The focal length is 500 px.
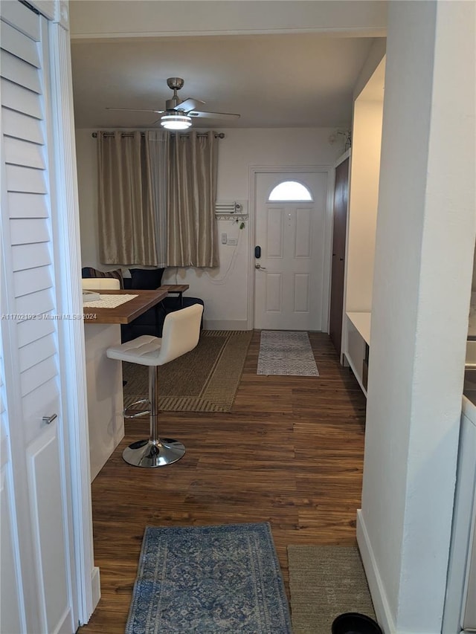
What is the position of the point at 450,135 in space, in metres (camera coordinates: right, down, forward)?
(0.57, -0.48, 1.33)

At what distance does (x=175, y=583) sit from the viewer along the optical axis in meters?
1.99

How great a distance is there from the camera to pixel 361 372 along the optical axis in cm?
383

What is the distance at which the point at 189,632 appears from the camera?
174cm

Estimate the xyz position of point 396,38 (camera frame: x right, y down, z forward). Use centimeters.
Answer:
(55, -98, 175)

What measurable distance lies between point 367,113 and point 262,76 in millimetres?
1033

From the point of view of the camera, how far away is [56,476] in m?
1.57

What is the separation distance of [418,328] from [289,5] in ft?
5.38

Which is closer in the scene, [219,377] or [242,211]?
[219,377]

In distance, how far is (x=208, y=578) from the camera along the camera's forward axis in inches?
79.4

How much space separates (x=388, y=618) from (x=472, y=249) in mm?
1232

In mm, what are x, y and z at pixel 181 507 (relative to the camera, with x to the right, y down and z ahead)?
(-289, 965, 2531)

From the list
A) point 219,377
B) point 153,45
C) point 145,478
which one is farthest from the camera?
point 219,377

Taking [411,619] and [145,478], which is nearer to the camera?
[411,619]

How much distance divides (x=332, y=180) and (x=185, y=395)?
349 cm

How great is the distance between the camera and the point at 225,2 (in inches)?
87.4

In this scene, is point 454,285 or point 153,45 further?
point 153,45

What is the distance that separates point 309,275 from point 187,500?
4.32m

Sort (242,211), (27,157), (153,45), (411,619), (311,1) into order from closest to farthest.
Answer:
(27,157) < (411,619) < (311,1) < (153,45) < (242,211)

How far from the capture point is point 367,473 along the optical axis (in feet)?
7.05

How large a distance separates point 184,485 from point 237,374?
6.69ft

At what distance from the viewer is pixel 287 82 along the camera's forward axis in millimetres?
4176

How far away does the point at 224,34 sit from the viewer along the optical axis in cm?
228
